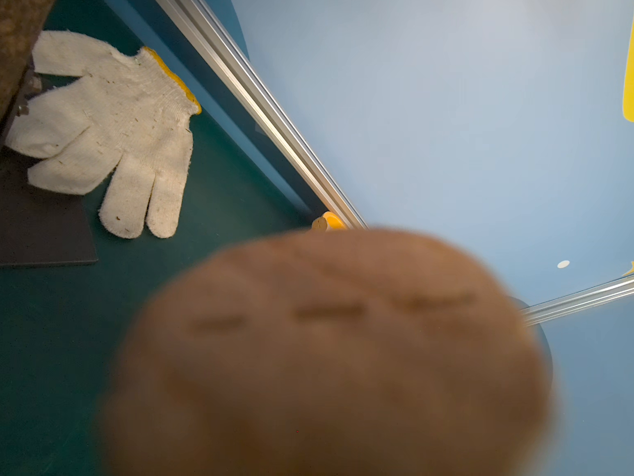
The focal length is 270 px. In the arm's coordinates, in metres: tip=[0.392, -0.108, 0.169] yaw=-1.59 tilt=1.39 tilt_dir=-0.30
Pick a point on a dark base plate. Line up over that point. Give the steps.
Dark base plate: at (11, 225)
Where the gripper would land: (109, 462)
Offset right in the image ≈ -0.107 m
Offset up in the image ≈ 0.093 m
Image right, in the arm's axes = (cos(yaw), sin(yaw)) = (cos(-1.59), sin(-1.59)) = (-0.019, -1.000)
Image up, in the arm's axes = (-sin(yaw), cos(yaw)) = (1.000, -0.019)
Move = offset right × image right + offset up × image up = -0.107 × (-0.019, -1.000) + 0.093 × (1.000, -0.019) = (0.095, 0.105) m
Target = tip + move = (0.392, -0.108) + (0.095, 0.105) = (0.487, -0.003) m
Length of the move = √(0.095² + 0.105²) = 0.142 m
Lined up to begin with (within 0.02 m)? 0.142 ≥ 0.02, so no
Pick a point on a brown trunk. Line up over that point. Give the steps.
Brown trunk: at (5, 5)
Where the gripper would land: (109, 462)
Offset right in the image ≈ -0.140 m
Offset up in the image ≈ 0.096 m
Image right, in the arm's axes = (cos(yaw), sin(yaw)) = (cos(-1.59), sin(-1.59)) = (-0.019, -1.000)
Image up, in the arm's axes = (-sin(yaw), cos(yaw)) = (1.000, -0.019)
Move = offset right × image right + offset up × image up = -0.140 × (-0.019, -1.000) + 0.096 × (1.000, -0.019) = (0.099, 0.138) m
Target = tip + move = (0.392, -0.108) + (0.099, 0.138) = (0.491, 0.030) m
Length of the move = √(0.099² + 0.138²) = 0.170 m
Lined up to begin with (within 0.02 m)? 0.170 ≥ 0.02, so no
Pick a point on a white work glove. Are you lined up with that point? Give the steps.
White work glove: at (117, 117)
Where the gripper would land: (109, 462)
Offset right in the image ≈ -0.113 m (as if seen from straight overhead; perspective puts the point's pixel right of the landing spot)
Offset up in the image ≈ 0.215 m
Image right, in the arm's axes = (cos(yaw), sin(yaw)) = (cos(-1.59), sin(-1.59)) = (-0.019, -1.000)
Image up, in the arm's axes = (-sin(yaw), cos(yaw)) = (1.000, -0.019)
Move = offset right × image right + offset up × image up = -0.113 × (-0.019, -1.000) + 0.215 × (1.000, -0.019) = (0.217, 0.109) m
Target = tip + move = (0.392, -0.108) + (0.217, 0.109) = (0.609, 0.001) m
Length of the move = √(0.217² + 0.109²) = 0.243 m
Lined up (within 0.02 m)? 0.243 ≥ 0.02, so no
